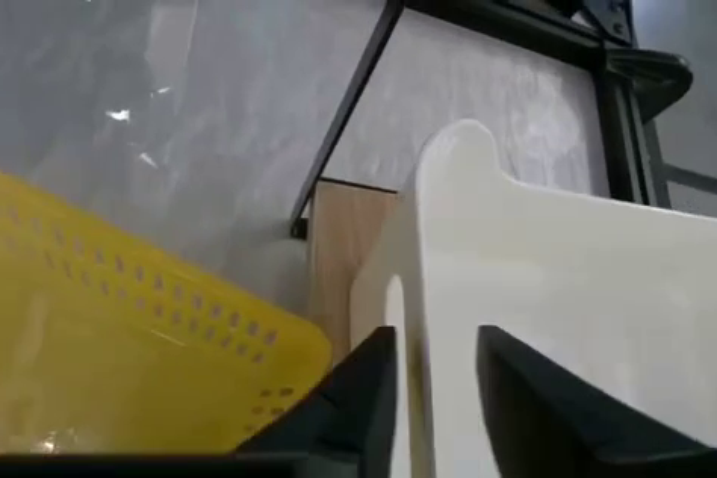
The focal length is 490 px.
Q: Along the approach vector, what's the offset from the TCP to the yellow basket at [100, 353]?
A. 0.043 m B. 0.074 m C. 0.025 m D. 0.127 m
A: B
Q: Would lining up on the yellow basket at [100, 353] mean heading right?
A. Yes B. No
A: B
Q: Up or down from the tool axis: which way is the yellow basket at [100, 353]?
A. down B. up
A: A
